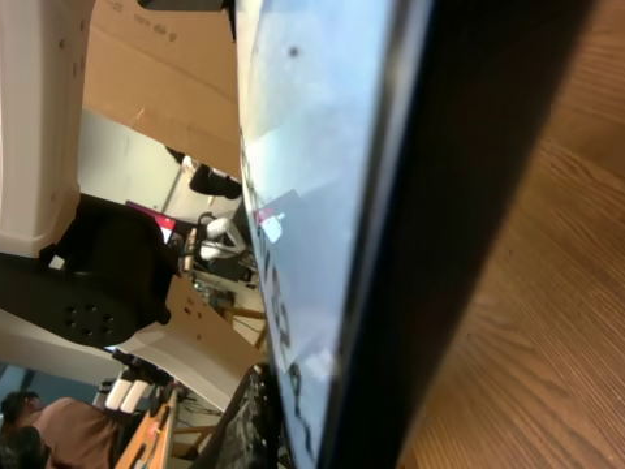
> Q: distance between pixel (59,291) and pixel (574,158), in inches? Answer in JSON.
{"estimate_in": 18.6}
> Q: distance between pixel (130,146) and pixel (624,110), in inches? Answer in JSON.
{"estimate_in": 143.7}
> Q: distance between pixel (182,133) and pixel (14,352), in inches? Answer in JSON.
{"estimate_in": 159.1}
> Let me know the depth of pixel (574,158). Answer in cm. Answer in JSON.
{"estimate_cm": 43.1}
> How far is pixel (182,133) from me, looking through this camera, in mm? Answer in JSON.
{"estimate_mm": 836}
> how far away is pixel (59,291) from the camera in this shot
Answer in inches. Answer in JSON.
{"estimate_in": 10.4}
